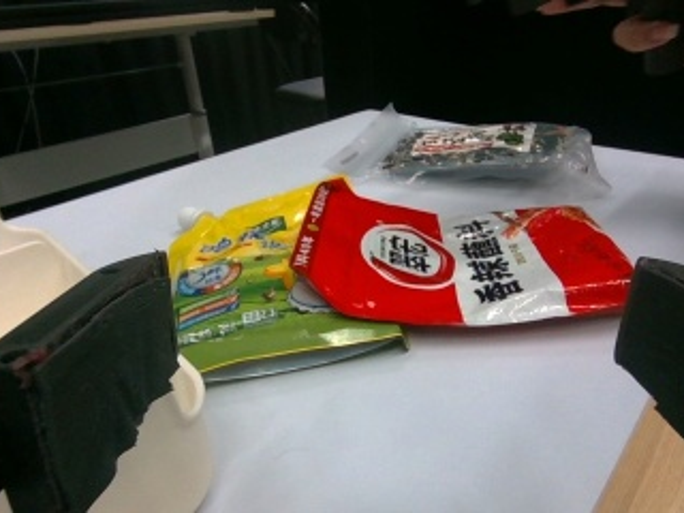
Tell me if the spot at pixel x=586, y=400 is nearer to the camera than 30 centimetres. Return a boolean.
True
How far back from the lens is the red pouch at x=467, y=261, in cm?
30.6
Which has the lower depth value, the spot at pixel x=225, y=392 or the spot at pixel x=417, y=63?
spot at pixel x=225, y=392
